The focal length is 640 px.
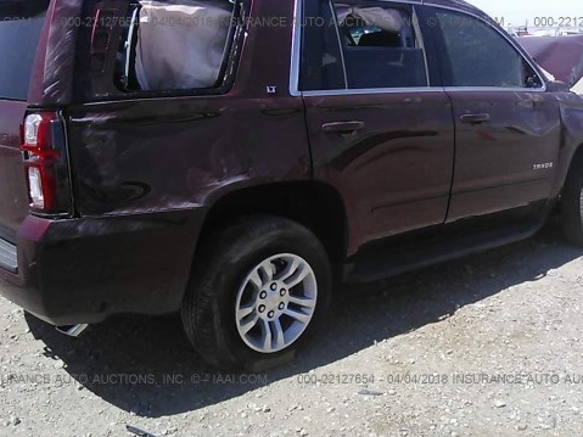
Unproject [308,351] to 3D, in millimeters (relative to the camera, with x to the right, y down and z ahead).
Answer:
(95, 743, 3561)

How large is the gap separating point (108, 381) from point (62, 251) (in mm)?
965

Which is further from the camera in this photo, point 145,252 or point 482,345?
point 482,345

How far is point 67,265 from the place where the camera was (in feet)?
8.71

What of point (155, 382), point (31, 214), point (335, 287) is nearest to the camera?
point (31, 214)

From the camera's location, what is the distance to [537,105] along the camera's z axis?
4.47m

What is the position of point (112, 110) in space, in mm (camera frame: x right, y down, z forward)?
(-743, -449, 2665)

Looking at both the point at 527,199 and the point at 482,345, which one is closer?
the point at 482,345

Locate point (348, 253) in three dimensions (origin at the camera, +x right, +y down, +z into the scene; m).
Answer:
(0.32, 0.20, 3.57)

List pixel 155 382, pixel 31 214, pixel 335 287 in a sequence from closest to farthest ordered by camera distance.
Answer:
pixel 31 214, pixel 155 382, pixel 335 287

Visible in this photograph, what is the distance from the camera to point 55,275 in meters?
2.65

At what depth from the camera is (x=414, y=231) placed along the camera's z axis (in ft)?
12.8

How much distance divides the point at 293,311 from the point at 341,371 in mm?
405

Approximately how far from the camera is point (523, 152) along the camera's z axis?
438 cm

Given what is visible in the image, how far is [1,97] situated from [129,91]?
25.4 inches

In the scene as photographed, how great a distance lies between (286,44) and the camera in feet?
10.5

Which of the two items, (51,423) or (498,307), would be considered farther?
(498,307)

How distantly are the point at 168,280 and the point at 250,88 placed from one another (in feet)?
3.22

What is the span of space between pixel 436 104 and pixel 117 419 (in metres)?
2.47

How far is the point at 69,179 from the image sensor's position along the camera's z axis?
2610 mm

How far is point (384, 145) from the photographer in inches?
139

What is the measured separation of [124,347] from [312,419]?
1243 mm

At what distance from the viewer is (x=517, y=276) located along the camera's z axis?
456cm
